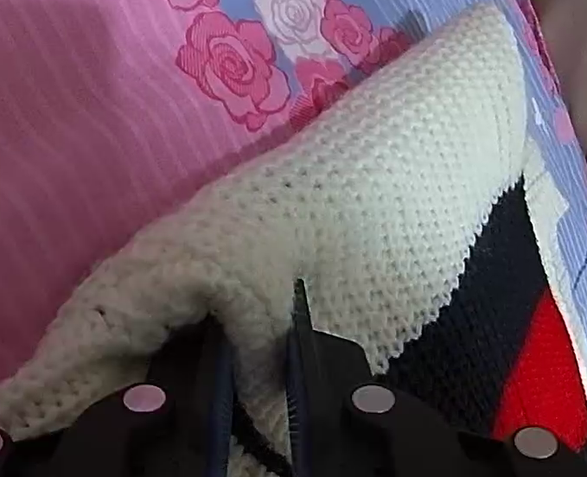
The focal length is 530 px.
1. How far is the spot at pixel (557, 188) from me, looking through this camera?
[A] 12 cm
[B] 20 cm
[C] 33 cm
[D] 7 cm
[C] 33 cm
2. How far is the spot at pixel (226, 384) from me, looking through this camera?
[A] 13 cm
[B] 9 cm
[B] 9 cm
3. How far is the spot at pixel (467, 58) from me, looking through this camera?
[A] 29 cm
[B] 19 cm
[B] 19 cm
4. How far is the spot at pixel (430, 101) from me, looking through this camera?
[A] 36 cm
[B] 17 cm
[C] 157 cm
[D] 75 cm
[B] 17 cm
